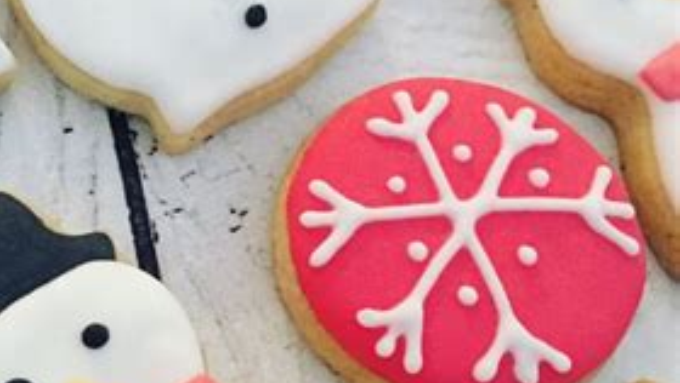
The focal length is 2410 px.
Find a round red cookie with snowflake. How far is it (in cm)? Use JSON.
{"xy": [457, 250], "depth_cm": 39.7}
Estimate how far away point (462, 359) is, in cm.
39.2
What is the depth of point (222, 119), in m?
0.413
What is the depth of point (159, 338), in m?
0.383
